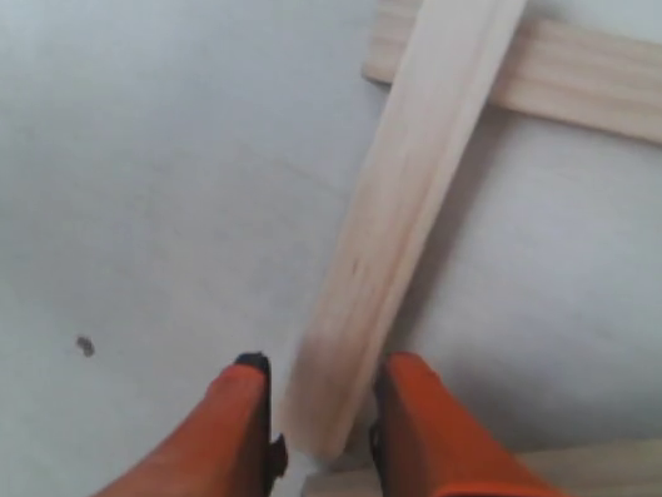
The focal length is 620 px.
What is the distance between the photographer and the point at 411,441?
0.093 meters

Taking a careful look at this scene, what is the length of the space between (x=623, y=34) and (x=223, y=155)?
0.288 ft

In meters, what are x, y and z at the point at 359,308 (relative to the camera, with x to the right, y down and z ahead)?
(0.006, 0.013, 0.136)

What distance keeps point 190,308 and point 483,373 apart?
0.069 metres

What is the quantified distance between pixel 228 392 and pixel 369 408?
0.055m

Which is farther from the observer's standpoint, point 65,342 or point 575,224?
point 65,342

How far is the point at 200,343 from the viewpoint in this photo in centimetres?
14.8

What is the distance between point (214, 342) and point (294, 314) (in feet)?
0.068

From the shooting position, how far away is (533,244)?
0.438 ft

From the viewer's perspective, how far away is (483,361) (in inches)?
5.47

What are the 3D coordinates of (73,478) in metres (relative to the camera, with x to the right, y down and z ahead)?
(-0.065, 0.058, 0.159)

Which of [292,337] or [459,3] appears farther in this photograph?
[292,337]

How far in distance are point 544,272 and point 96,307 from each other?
0.343 feet

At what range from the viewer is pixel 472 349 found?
13.9 centimetres

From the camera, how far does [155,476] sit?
2.97 inches

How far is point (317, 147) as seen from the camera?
5.38 inches

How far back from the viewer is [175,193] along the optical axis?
5.63 inches

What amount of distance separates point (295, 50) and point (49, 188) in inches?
2.65

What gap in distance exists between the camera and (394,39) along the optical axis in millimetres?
130

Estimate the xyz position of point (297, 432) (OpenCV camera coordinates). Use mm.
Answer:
(-8, 42, 142)
